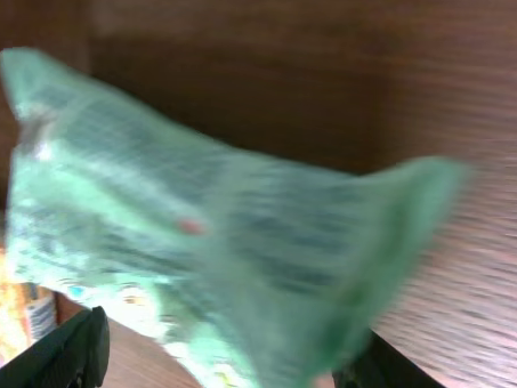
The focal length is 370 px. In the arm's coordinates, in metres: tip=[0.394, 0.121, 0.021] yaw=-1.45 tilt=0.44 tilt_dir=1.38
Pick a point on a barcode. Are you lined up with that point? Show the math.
Barcode: at (39, 312)
Where the gripper would land: (246, 282)
Error right in the image ≈ -0.083 m
Error up in the image ≈ -0.026 m
Image right, in the arm's axes = (cos(yaw), sin(yaw)) = (cos(-1.45), sin(-1.45)) = (0.121, -0.993)
Image up, in the arm's axes = (-sin(yaw), cos(yaw)) = (0.993, 0.121)
Move = error right × image right + error up × image up = -0.083 × (0.121, -0.993) + (-0.026) × (0.993, 0.121) = (-0.036, 0.079) m
New position = tip + move = (0.394, 0.121) + (-0.036, 0.079) = (0.358, 0.200) m
Length of the move = √((-0.036)² + 0.079²) = 0.087 m
Lined up (within 0.02 m)? 0.087 ≥ 0.02, so no
